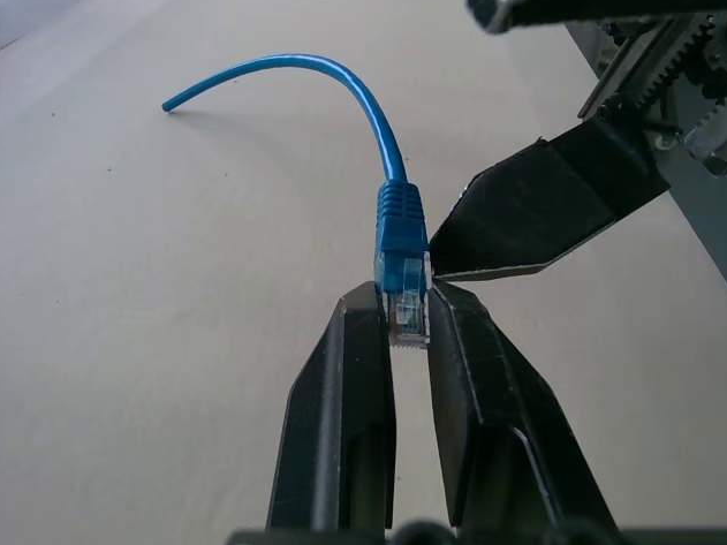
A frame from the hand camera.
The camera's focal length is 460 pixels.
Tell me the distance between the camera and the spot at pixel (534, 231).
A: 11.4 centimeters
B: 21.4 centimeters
A
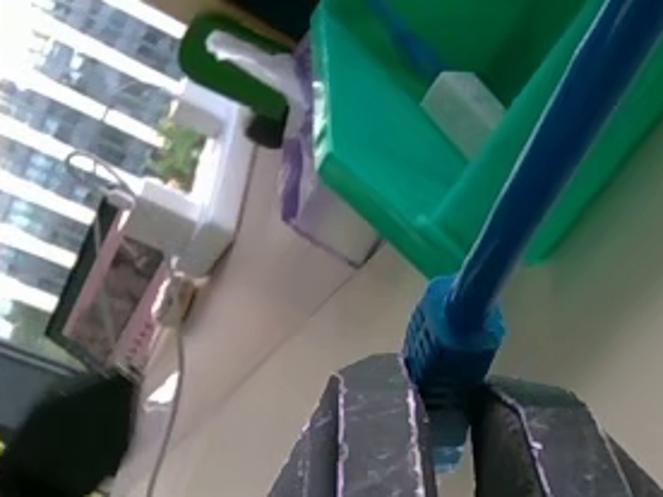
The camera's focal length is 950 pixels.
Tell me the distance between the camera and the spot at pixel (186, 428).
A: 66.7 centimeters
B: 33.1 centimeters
A
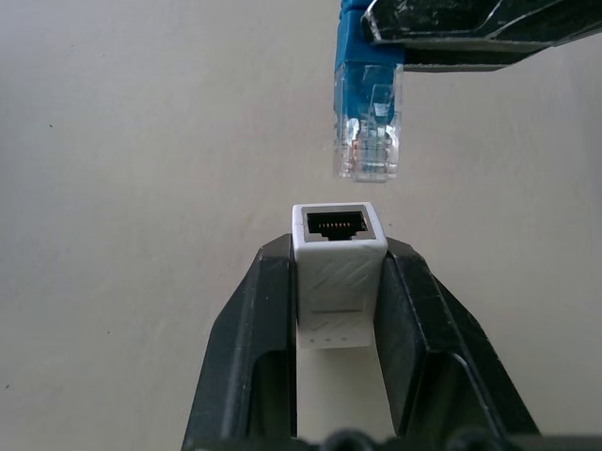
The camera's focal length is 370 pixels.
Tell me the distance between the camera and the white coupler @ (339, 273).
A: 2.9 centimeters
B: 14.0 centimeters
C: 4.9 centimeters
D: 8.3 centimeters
D
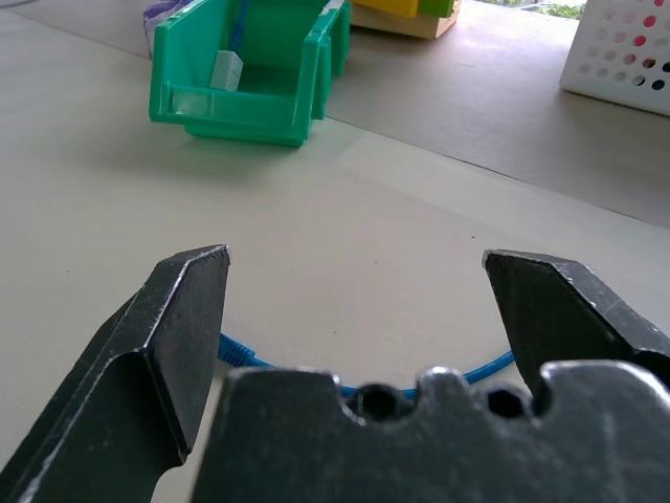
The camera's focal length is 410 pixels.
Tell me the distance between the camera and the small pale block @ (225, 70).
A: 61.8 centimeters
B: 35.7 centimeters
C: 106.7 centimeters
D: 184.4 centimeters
B
